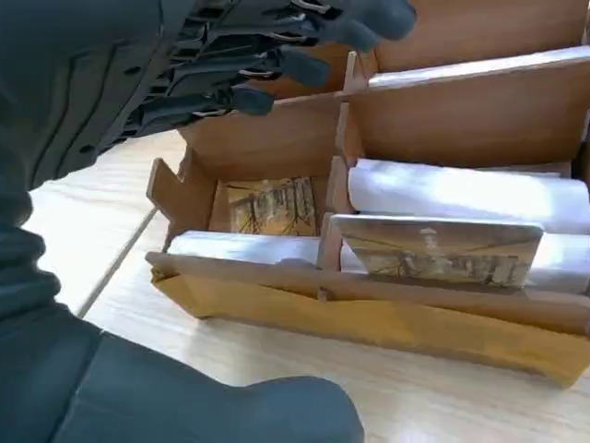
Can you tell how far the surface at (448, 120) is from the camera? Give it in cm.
It's about 16.9 cm away.
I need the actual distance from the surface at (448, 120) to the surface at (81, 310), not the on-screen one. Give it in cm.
About 26.9 cm apart.
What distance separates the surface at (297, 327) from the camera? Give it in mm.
211 mm or so.
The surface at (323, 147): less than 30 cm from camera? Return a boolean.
True
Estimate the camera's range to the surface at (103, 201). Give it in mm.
Roughly 373 mm from the viewpoint.
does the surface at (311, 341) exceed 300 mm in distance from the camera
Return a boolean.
False
